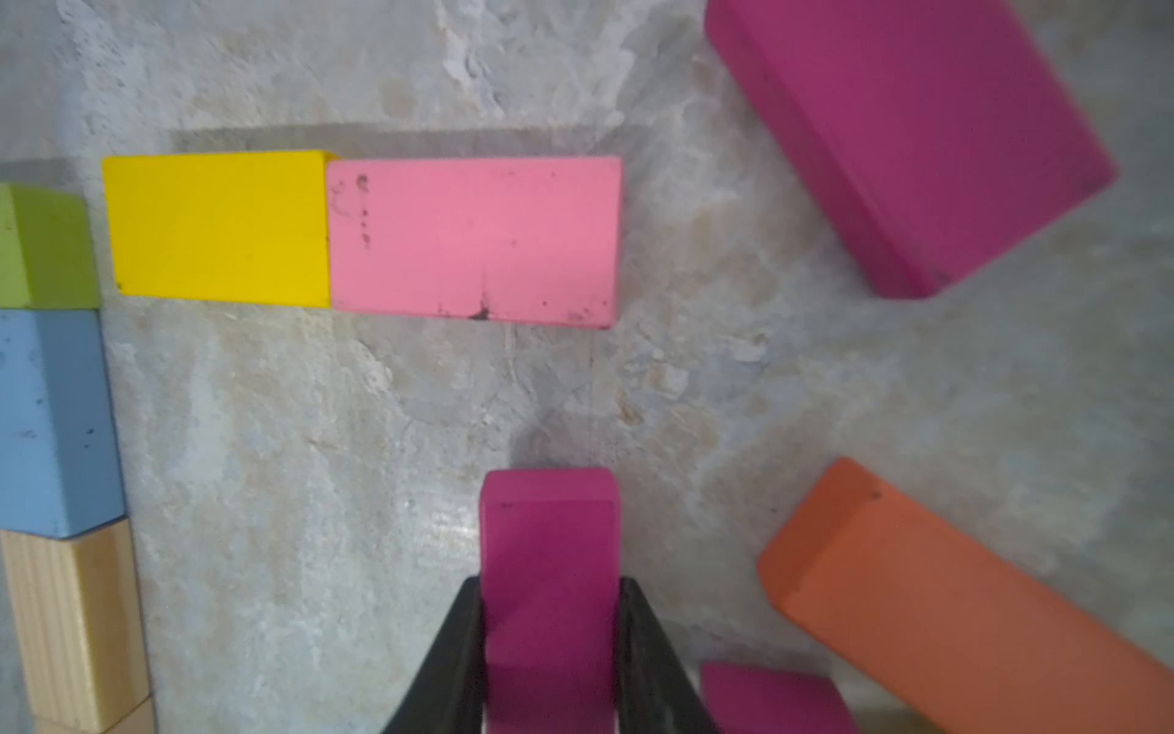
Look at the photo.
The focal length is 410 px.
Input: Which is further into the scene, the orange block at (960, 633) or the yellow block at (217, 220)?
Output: The yellow block is more distant.
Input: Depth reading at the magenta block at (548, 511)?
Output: Estimated at 79mm.
